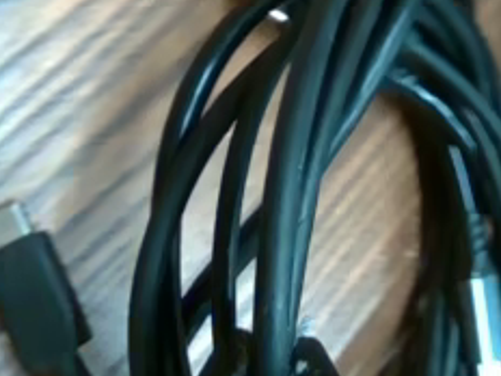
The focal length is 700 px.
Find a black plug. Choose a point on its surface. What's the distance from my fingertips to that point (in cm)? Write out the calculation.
Where the fingertips would meet: at (275, 369), depth ≈ 9.5 cm
Black plug: at (35, 303), depth ≈ 12.3 cm
Forward = object depth − fingertip depth = 12.3 − 9.5 = 2.8 cm
Right of the fingertips ≈ -4.2 cm
Down from the fingertips ≈ -0.2 cm
Total distance = √(forward² + right² + down²) = √(2.8² + (-4.2)² + (-0.2)²) = 5.1 cm
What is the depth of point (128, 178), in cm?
13.8
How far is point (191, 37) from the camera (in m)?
0.145
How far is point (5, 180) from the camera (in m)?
0.125
